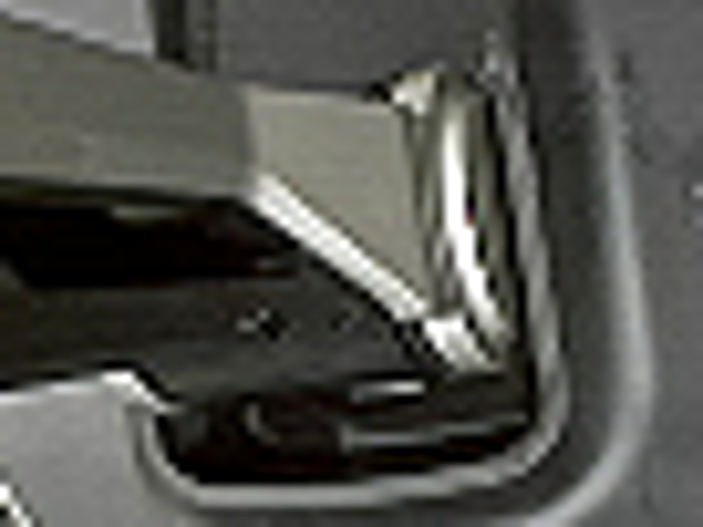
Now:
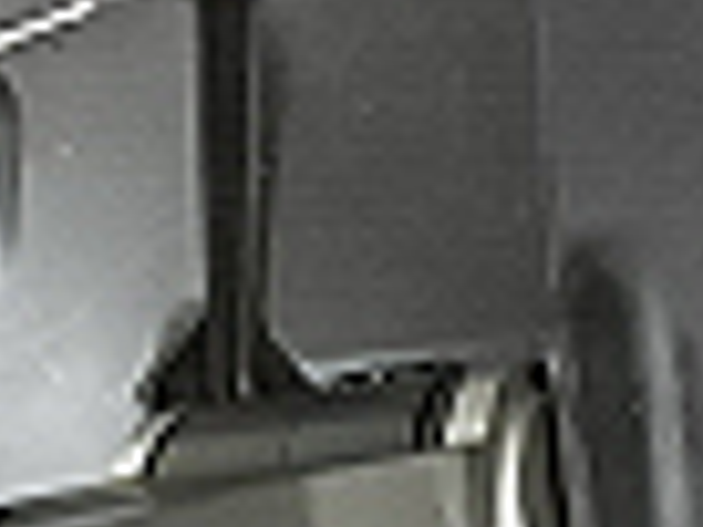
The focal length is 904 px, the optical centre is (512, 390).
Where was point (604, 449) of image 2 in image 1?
[550, 159]
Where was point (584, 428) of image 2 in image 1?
[529, 140]
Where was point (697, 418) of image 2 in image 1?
[638, 120]
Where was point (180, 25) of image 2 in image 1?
out of view
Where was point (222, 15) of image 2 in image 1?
out of view
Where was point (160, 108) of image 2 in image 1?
out of view
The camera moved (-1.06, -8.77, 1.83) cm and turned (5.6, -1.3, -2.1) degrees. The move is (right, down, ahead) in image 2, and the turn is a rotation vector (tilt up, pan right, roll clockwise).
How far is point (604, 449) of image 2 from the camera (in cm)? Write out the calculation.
Same point in image 1: (550, 159)
Lens distortion: small
With the camera's turn undone = (550, 159) rotated by (-5.6, 1.3, 2.1) degrees = (576, 253)
Disparity in y = 253 - 449 = -196 px
Pixels from centre = 253 - 390 = -137 px
Depth = (focal length * move down - pixels from centre * move ahead) / disparity = (904 * (-8.77) - (-137) * 1.83) / (-196) = (-7928.08 - (-250.71)) / (-196) = -7677.37 / (-196) = 39.2 cm
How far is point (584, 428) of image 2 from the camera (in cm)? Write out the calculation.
Same point in image 1: (529, 140)
Lens distortion: small
With the camera's turn undone = (529, 140) rotated by (-5.6, 1.3, 2.1) degrees = (556, 234)
Disparity in y = 234 - 428 = -194 px
Pixels from centre = 234 - 390 = -156 px
Depth = (focal length * move down - pixels from centre * move ahead) / disparity = (904 * (-8.77) - (-156) * 1.83) / (-194) = (-7928.08 - (-285.48)) / (-194) = -7642.6 / (-194) = 39.4 cm
